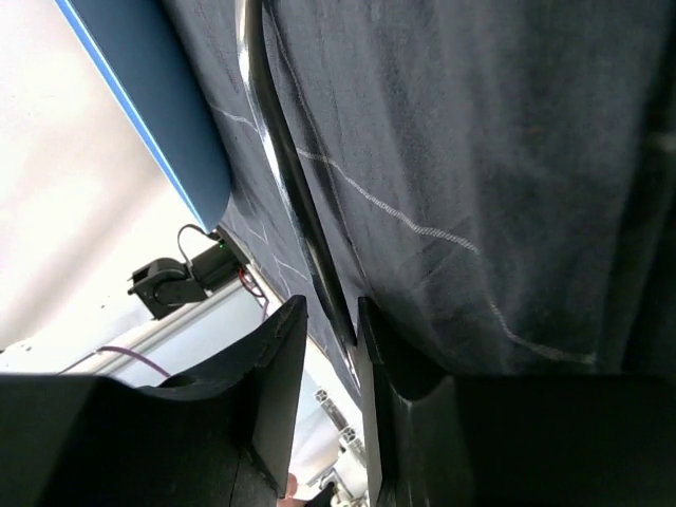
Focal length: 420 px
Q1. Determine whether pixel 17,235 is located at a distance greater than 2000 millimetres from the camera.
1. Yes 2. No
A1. 2.

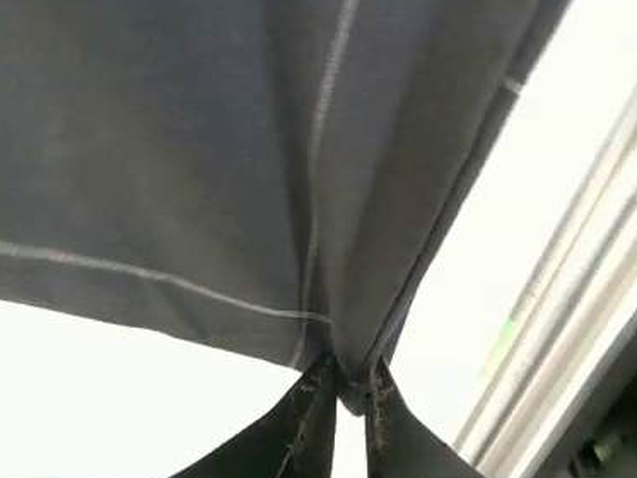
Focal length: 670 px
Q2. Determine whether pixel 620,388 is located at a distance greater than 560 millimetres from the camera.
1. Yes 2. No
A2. 2.

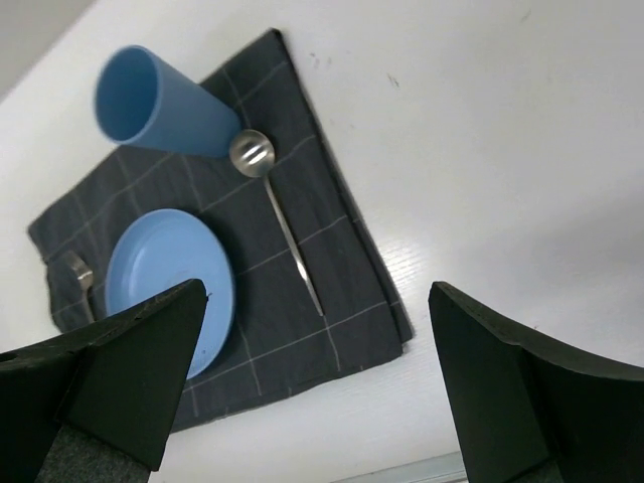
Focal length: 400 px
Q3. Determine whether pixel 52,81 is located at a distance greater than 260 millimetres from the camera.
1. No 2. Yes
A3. 2.

